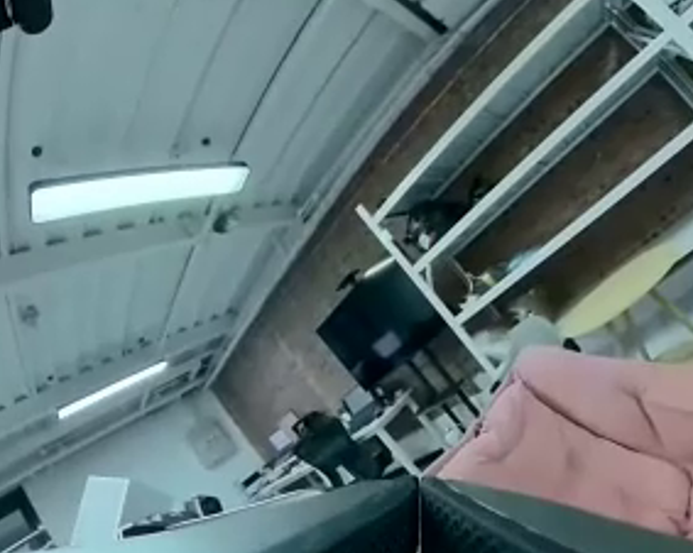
Pixel (111, 351) is further than pixel (366, 157) by how much? I need it in cm.
57
Of pixel (268, 422) and pixel (329, 106), which has the smaller depth?
pixel (329, 106)
please estimate depth for pixel (356, 162)
I need it in cm.
309
How far are pixel (111, 351) and pixel (268, 422) from each other? I need it in cm.
232
what depth is pixel (522, 260) at
I need it in cm.
191
distance from pixel (366, 157) to pixel (329, 106)? I need it in cm.
52
How far does pixel (542, 270) lie from the point of view of this shot? I need it in cm.
239
Distance between pixel (522, 260) and pixel (356, 162) please
I need it in cm.
171
